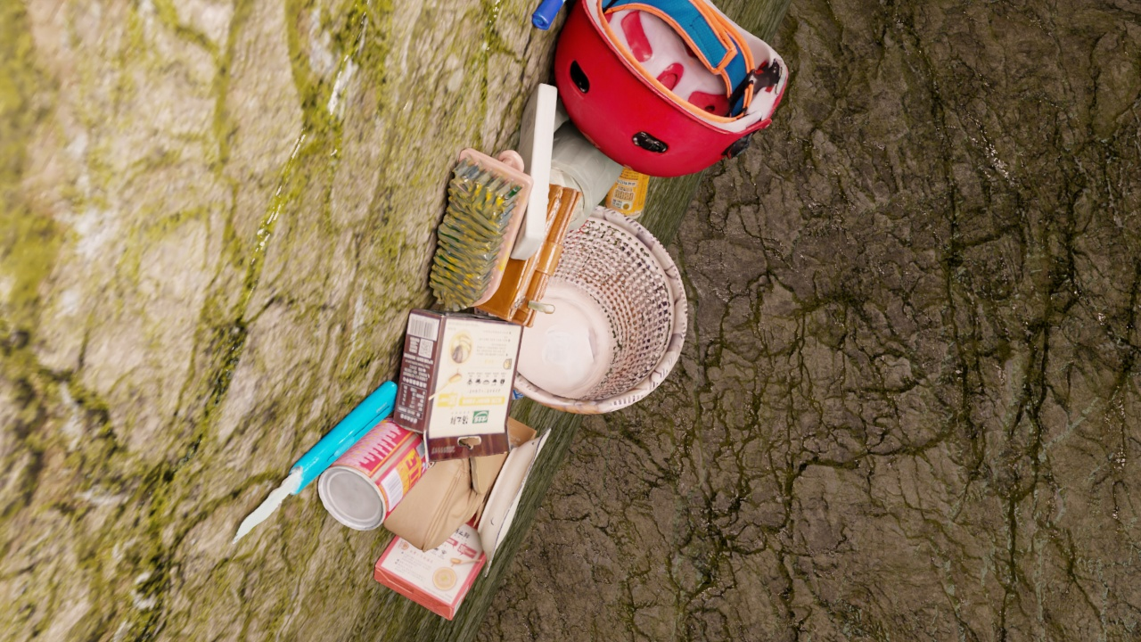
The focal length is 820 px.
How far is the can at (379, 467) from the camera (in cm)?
72.0
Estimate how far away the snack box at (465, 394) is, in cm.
74.1
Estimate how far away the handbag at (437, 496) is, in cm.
94.6
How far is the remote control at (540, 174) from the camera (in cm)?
70.5
